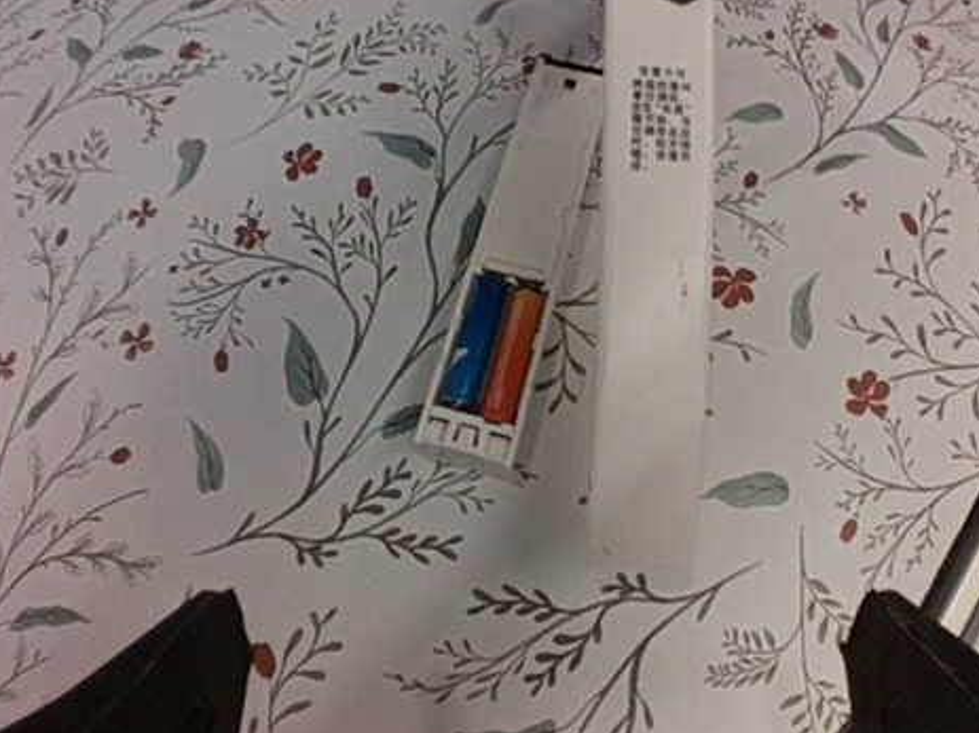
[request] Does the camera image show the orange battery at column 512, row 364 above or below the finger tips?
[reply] The orange battery at column 512, row 364 appears above the finger tips in the camera image.
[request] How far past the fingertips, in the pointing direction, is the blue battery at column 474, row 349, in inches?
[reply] I'd say 4.8 inches.
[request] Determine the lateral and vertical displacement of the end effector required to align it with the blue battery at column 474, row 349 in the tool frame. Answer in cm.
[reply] To center the blue battery at column 474, row 349 on the tool axis, the gripper moves 2.2 centimeters left and 2.3 centimeters down.
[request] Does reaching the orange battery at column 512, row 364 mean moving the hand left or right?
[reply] Going by the photo, left.
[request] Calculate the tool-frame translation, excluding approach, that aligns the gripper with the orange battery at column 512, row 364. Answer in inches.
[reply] Move the gripper 0.4 inches left and 1.0 inches down.
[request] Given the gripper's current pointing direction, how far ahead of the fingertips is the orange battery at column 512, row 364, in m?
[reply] 0.120 meters more.
